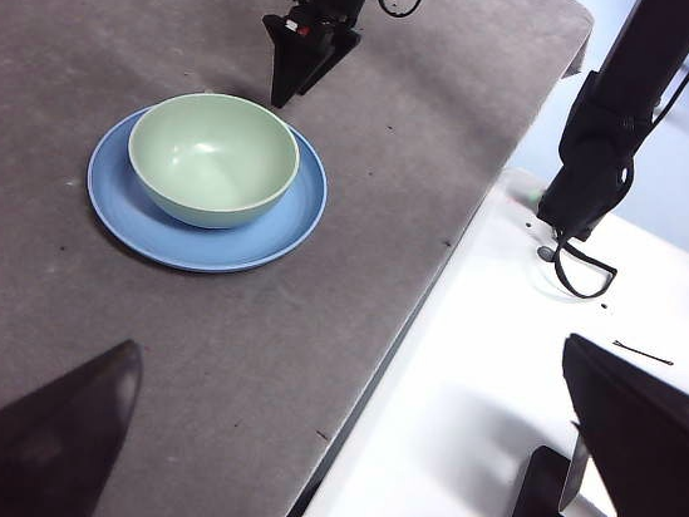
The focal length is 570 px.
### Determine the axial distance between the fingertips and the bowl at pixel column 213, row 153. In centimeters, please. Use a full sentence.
In the gripper's forward direction, the gap from the tips to the bowl at pixel column 213, row 153 measures 41.3 cm.

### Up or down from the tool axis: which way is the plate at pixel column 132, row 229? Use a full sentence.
In the gripper's own frame, the vertical direction toward the plate at pixel column 132, row 229 is down.

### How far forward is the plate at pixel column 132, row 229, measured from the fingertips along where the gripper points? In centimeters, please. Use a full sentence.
The forward distance from the fingertips along the gripper's axis to the plate at pixel column 132, row 229 is 33.0 cm.

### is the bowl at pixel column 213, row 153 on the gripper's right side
Nope.

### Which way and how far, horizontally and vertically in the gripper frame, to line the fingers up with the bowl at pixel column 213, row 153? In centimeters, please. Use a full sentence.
Aligning the claw with the bowl at pixel column 213, row 153 in the gripper's frame takes 13.2 cm to the left and 6.0 cm down.

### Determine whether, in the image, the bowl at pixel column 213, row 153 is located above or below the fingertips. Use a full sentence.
In the image, the bowl at pixel column 213, row 153 is above the fingertips.

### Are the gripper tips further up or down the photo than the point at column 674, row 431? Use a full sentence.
The gripper tips are further up in the photo.

